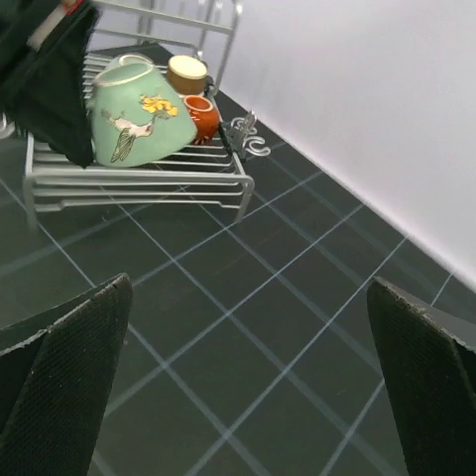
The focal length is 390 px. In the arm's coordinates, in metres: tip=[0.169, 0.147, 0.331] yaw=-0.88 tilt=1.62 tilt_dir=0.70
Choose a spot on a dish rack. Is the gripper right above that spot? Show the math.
Dish rack: pixel (135, 180)
Going straight down, the gripper lands at: (166, 470)
Offset right in the picture ≈ -0.099 m
Offset up in the picture ≈ 0.318 m
Picture right, in the arm's axes = (cos(yaw), sin(yaw)) = (cos(-0.88), sin(-0.88)) = (0.637, -0.771)
Picture up, in the arm's axes = (-sin(yaw), cos(yaw)) = (0.771, 0.637)
Move = offset right * picture right + offset up * picture up = -0.099 * (0.637, -0.771) + 0.318 * (0.771, 0.637) = (0.182, 0.279) m
Goal = tip + move = (0.169, 0.147) + (0.182, 0.279) = (0.351, 0.426) m
Length of the move = sqrt(0.182^2 + 0.279^2) = 0.333 m
Lined up (within 0.02 m)? 0.333 >= 0.02, so no
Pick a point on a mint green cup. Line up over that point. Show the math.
Mint green cup: pixel (135, 114)
Going straight down, the gripper lands at: (166, 470)
Offset right in the picture ≈ -0.081 m
Offset up in the picture ≈ 0.192 m
Picture right, in the arm's axes = (cos(yaw), sin(yaw)) = (cos(-0.88), sin(-0.88)) = (0.637, -0.771)
Picture up, in the arm's axes = (-sin(yaw), cos(yaw)) = (0.771, 0.637)
Move = offset right * picture right + offset up * picture up = -0.081 * (0.637, -0.771) + 0.192 * (0.771, 0.637) = (0.096, 0.185) m
Goal = tip + move = (0.169, 0.147) + (0.096, 0.185) = (0.265, 0.332) m
Length of the move = sqrt(0.096^2 + 0.185^2) = 0.208 m
Already lined up (within 0.02 m)? 0.208 >= 0.02, so no
